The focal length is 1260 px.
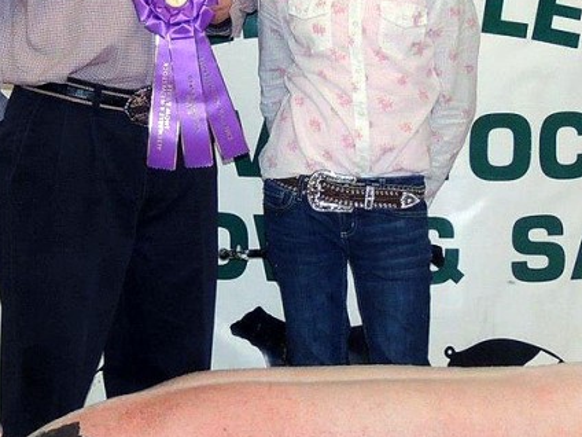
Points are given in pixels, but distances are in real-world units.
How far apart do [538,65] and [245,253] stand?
90 centimetres

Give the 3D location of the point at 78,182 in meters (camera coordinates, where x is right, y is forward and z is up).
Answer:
(-0.39, 2.34, 0.07)

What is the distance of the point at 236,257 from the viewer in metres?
3.23

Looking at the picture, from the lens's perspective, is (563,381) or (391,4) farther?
(391,4)

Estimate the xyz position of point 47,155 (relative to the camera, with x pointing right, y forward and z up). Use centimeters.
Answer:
(-45, 234, 12)

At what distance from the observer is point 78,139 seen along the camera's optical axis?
2.36m

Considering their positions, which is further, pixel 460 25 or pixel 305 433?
pixel 460 25

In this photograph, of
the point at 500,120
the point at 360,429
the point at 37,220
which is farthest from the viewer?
the point at 500,120

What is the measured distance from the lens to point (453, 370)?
175 cm

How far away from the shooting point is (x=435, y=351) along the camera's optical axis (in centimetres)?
327

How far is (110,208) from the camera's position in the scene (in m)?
2.37

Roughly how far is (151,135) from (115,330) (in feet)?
1.37

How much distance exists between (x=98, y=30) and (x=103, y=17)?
0.03 meters

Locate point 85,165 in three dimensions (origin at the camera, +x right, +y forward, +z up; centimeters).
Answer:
(-38, 235, 10)

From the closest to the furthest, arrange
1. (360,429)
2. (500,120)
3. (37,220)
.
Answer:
1. (360,429)
2. (37,220)
3. (500,120)

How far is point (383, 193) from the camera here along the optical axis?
2609 millimetres

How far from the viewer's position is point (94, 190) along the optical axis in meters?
2.35

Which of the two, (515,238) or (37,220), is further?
(515,238)

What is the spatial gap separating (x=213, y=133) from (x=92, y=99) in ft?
1.13

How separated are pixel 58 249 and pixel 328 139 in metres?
0.62

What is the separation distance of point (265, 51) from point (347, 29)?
0.85ft

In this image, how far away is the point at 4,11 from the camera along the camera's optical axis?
2472mm

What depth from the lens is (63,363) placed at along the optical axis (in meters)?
2.34
